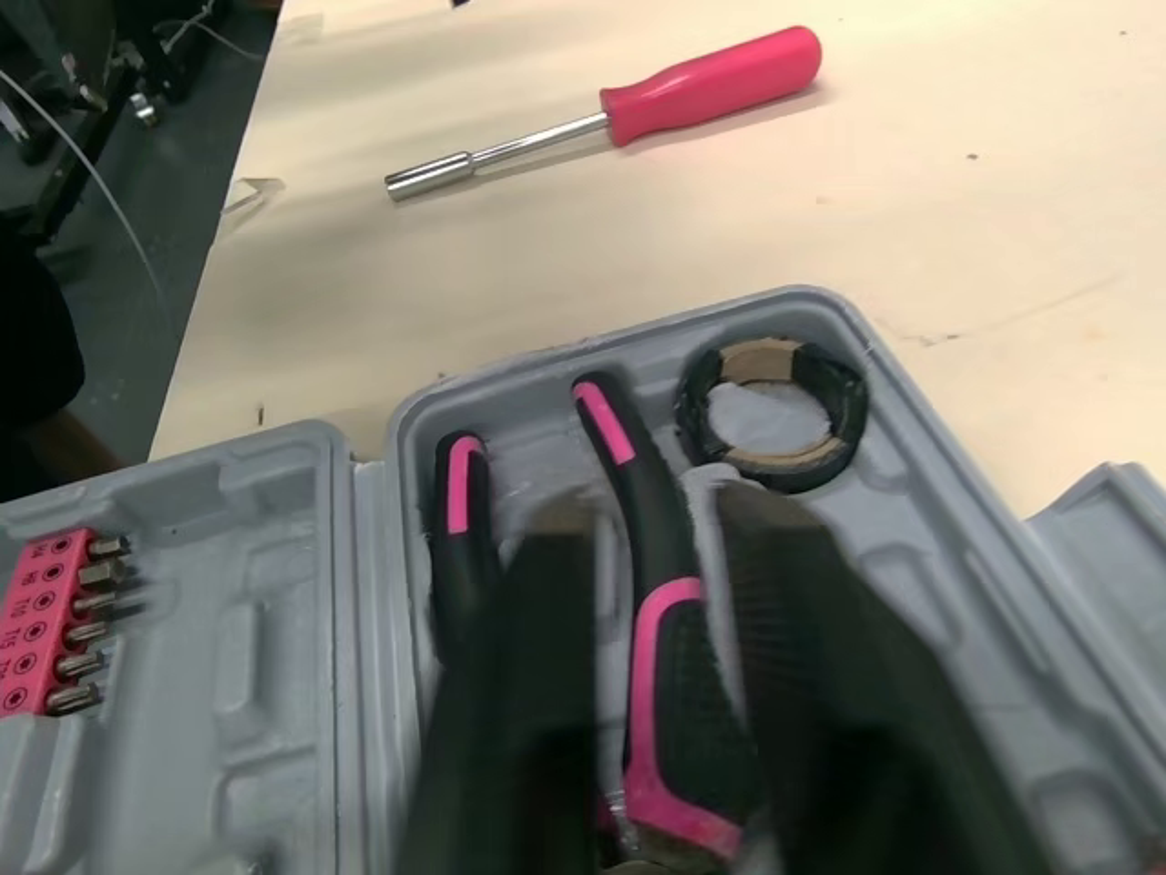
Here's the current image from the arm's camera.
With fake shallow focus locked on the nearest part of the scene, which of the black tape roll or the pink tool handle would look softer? the pink tool handle
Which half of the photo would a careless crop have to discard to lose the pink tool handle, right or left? right
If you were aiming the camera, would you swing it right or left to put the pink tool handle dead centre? right
